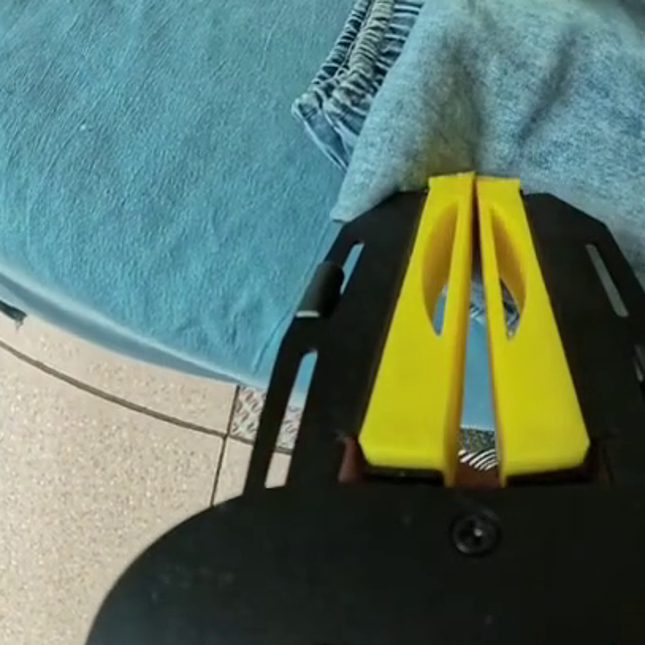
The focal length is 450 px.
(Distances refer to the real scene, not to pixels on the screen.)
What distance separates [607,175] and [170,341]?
24.6 centimetres

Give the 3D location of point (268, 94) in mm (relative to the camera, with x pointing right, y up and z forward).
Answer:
(-35, 119, 225)

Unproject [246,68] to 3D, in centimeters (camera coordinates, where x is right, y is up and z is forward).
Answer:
(-5.0, 13.4, 22.5)

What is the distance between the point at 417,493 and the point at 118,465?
888 millimetres

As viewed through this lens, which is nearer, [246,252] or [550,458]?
[550,458]

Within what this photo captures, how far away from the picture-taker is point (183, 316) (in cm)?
22.1

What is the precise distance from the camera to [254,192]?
8.65 inches

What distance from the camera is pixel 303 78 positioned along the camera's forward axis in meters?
0.229

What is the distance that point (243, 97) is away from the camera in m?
0.223

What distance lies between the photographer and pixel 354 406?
7.6cm

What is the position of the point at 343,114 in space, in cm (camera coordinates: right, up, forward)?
(0.6, 9.3, 19.1)

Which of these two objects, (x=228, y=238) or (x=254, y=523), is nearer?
(x=254, y=523)

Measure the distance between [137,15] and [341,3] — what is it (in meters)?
0.129

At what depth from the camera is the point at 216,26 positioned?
0.225 metres

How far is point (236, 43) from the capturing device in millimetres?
226

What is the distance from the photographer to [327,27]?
23.5 centimetres

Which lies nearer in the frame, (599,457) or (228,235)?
(599,457)

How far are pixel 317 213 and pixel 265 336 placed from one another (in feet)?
0.215

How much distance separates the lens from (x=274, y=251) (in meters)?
0.219

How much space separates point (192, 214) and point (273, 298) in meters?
0.056

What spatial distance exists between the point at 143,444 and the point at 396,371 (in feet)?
2.791
